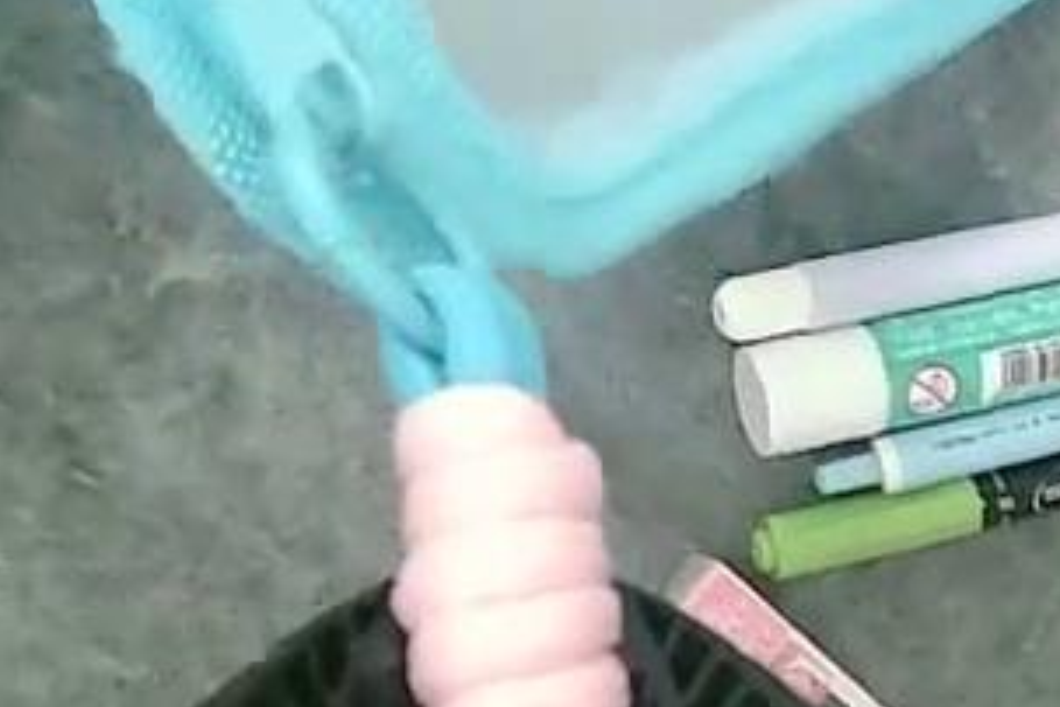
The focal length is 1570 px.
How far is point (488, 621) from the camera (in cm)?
12.2
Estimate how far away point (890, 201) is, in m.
0.284
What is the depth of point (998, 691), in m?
0.290
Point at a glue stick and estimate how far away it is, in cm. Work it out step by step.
Location: (970, 365)
Opposite edges: (958, 305), (980, 411)
Apparent size = sqrt((980 - 958)**2 + (411 - 305)**2) = 108 px
Real size ~ 1.9 cm
Distance = focal length * real size / apparent size = 1570 * 1.9 / 108 = 27.6 cm
